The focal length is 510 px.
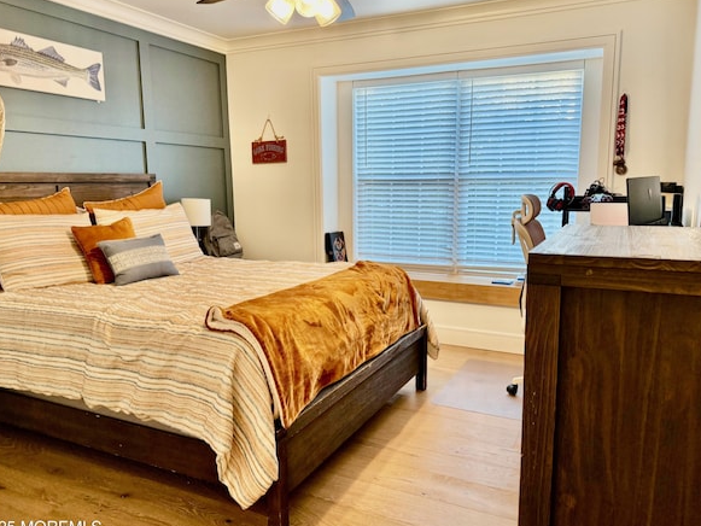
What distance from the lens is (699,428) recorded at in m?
0.75

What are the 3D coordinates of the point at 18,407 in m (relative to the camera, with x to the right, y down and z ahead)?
(-1.51, 0.65, 2.30)

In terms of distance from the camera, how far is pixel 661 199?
7.66ft

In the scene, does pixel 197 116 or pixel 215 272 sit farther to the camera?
pixel 197 116

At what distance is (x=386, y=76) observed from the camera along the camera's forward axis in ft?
13.7

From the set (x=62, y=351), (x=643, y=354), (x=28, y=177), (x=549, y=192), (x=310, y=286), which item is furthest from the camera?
(x=549, y=192)

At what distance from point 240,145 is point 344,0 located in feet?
7.19

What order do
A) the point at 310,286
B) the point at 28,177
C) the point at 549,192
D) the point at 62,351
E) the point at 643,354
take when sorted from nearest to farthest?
the point at 643,354, the point at 62,351, the point at 310,286, the point at 28,177, the point at 549,192

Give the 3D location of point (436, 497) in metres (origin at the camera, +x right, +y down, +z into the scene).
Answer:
(0.34, 0.94, 2.03)

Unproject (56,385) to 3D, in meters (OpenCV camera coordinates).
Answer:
(-1.19, 0.50, 2.05)

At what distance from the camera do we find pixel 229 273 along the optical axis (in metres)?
3.01

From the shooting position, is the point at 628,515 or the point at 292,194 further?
the point at 292,194

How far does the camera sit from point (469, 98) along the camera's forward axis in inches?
155

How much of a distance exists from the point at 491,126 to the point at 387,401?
2318 millimetres

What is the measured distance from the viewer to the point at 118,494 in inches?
80.4

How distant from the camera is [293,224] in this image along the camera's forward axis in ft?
14.6

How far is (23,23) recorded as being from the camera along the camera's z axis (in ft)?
10.1

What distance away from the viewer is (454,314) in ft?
13.1

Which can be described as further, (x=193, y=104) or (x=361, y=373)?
(x=193, y=104)

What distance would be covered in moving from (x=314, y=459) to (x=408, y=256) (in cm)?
259

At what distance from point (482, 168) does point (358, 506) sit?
2811 millimetres

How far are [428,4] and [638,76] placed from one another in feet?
4.78

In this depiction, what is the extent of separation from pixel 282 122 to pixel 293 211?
0.77 metres
